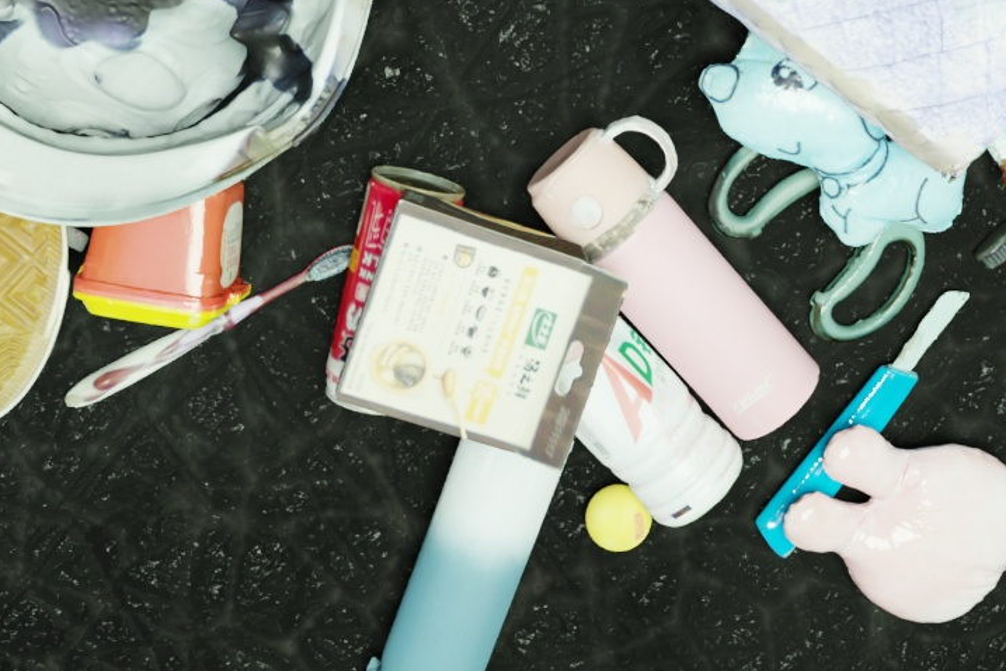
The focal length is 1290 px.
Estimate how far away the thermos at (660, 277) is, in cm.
74.1
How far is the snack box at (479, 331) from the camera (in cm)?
68.4
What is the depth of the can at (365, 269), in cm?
72.8
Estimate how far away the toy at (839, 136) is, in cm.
72.8
